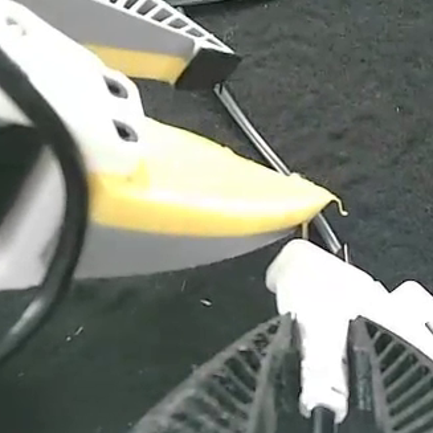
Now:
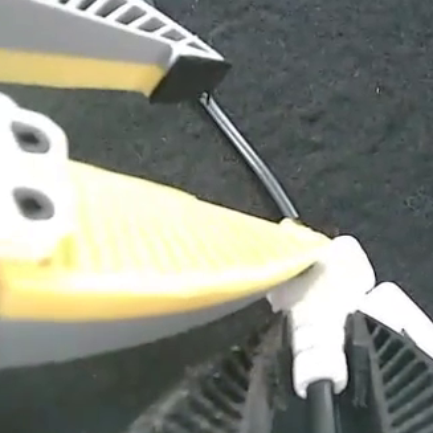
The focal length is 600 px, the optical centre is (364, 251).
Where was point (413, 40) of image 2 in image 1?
[430, 64]
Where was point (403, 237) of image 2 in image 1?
[425, 242]
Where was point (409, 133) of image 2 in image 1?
[428, 147]
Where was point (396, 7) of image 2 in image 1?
[413, 35]
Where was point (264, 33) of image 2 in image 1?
[292, 61]
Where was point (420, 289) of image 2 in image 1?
out of view
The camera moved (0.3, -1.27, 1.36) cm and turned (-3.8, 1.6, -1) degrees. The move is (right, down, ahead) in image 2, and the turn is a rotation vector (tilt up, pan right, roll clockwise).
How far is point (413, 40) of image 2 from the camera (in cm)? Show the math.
Same point in image 1: (430, 64)
Lens distortion: small
With the camera's turn undone = (430, 64) rotated by (3.8, -1.6, 1) degrees = (418, 21)
Parallax in y = 21 − 40 = -19 px
Pixels from centre = 21 − 251 = -230 px
Depth = (focal length × move down − pixels from centre × move ahead) ÷ parallax = (600 × (-1.27) − (-230) × 1.36) ÷ (-19) = (-762 − (-312.8)) ÷ (-19) = -449.2 ÷ (-19) = 23.6 cm
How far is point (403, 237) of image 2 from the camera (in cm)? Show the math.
Same point in image 1: (425, 242)
Lens distortion: small
With the camera's turn undone = (425, 242) rotated by (3.8, -1.6, 1) degrees = (409, 203)
Parallax in y = 203 − 237 = -34 px
Pixels from centre = 203 − 251 = -48 px
Depth = (focal length × move down − pixels from centre × move ahead) ÷ parallax = (600 × (-1.27) − (-48) × 1.36) ÷ (-34) = (-762 − (-65.28)) ÷ (-34) = -696.72 ÷ (-34) = 20.5 cm
